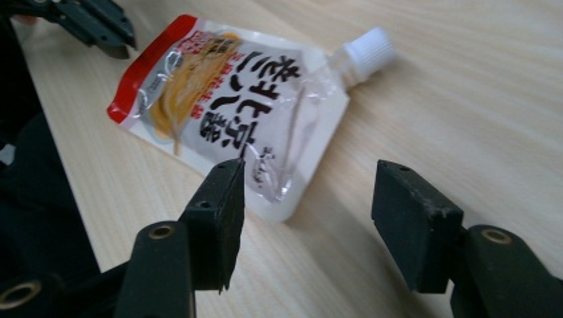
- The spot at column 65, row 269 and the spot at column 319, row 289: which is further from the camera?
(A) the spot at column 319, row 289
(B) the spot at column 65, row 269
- (B)
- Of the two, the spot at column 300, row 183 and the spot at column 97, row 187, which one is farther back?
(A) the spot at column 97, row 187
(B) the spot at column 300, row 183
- (A)
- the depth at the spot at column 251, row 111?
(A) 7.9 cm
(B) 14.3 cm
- (B)
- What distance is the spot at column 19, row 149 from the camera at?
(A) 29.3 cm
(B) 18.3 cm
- (A)
